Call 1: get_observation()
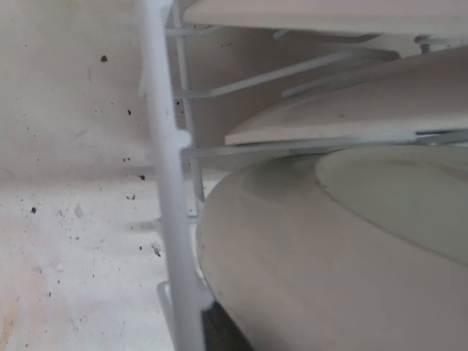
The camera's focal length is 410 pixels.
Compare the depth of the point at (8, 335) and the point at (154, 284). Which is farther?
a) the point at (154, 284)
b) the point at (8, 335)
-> a
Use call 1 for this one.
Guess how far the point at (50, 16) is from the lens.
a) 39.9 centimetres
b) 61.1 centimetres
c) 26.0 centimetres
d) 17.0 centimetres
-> d
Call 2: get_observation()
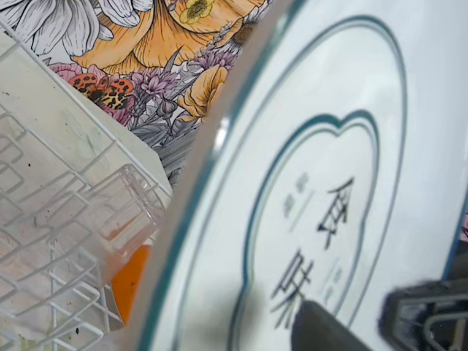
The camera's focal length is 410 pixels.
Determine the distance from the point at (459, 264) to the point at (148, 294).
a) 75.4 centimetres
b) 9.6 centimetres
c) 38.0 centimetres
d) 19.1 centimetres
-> d
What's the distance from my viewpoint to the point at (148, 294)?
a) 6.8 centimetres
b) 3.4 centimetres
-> a
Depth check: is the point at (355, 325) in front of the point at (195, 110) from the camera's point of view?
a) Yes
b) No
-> a
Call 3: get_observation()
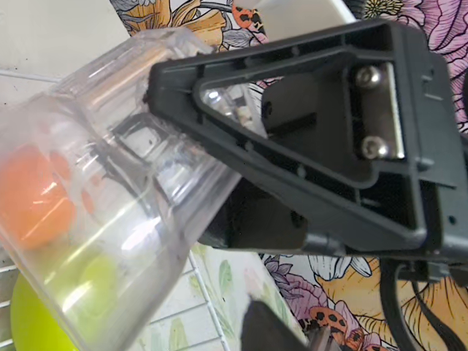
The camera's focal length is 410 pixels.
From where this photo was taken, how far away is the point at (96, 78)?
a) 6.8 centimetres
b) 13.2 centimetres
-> b
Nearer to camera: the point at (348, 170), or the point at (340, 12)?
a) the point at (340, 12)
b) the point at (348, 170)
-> b
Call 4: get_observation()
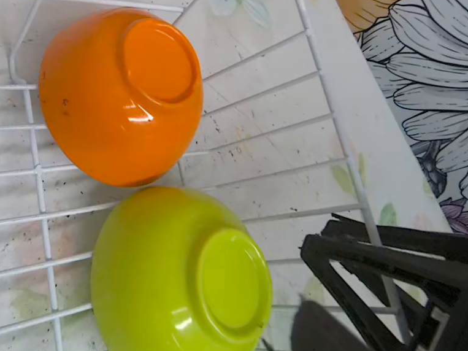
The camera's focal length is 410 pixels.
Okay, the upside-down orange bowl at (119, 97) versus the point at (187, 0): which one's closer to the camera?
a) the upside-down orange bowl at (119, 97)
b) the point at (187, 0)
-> a
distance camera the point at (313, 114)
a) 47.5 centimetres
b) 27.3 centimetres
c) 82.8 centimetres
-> a
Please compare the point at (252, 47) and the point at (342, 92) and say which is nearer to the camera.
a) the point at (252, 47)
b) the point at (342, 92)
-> a
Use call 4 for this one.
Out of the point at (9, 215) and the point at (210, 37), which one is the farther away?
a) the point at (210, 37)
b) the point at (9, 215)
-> a
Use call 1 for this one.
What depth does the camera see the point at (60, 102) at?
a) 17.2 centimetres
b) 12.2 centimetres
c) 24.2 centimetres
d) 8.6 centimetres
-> a
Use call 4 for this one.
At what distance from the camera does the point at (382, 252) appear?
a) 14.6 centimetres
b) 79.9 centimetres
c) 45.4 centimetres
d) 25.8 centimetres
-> d
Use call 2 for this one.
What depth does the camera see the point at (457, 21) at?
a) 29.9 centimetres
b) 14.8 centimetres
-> b
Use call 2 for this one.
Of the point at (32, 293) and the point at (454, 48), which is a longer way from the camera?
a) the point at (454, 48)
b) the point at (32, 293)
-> b
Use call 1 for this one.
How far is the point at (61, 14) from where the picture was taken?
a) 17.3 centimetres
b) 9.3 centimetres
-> a
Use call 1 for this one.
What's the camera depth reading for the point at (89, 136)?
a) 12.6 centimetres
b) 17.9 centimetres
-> b
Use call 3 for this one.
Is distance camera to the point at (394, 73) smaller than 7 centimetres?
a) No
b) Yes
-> a
